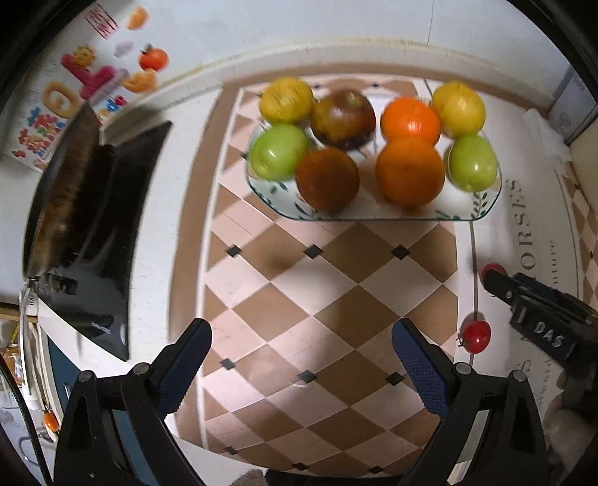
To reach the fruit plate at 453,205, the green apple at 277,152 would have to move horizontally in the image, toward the right.
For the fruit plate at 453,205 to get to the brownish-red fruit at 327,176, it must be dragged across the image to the left.
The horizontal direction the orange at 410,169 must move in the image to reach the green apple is left.
